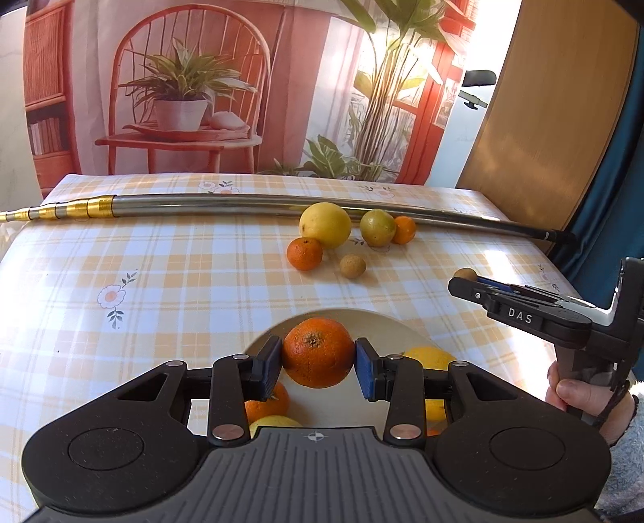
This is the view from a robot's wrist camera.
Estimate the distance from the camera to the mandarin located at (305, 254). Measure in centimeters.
30.9
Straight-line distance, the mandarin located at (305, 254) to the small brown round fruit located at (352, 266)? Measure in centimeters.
5.3
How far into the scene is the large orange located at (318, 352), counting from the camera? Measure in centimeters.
12.3
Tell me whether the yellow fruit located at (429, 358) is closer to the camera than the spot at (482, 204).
yes
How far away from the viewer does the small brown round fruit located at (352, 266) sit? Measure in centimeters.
31.8
